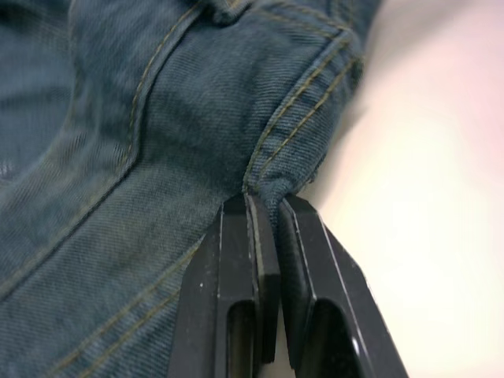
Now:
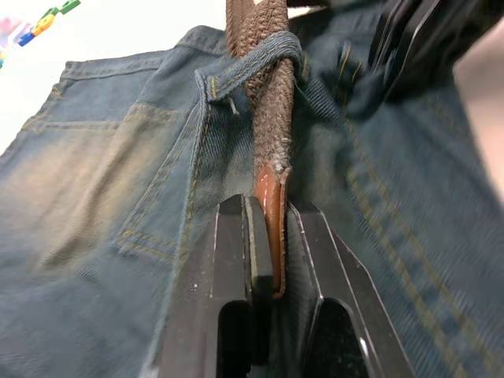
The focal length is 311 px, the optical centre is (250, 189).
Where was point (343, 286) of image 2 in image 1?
on the gripper
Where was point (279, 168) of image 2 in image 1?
moved
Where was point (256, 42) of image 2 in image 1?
out of view
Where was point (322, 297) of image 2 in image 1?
on the gripper
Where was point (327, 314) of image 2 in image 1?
on the gripper
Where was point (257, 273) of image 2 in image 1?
on the gripper
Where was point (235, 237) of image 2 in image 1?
on the gripper
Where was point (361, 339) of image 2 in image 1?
on the gripper
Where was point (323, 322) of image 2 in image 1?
on the gripper
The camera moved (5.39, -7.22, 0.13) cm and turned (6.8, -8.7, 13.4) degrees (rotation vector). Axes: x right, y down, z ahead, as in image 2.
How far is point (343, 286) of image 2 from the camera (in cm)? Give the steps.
In image 1: it moves with the camera, so can't triangulate
Estimated depth ≈ 6.1 cm
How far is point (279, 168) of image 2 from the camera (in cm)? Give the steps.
In image 1: it moved, so can't triangulate
Estimated depth ≈ 8.4 cm
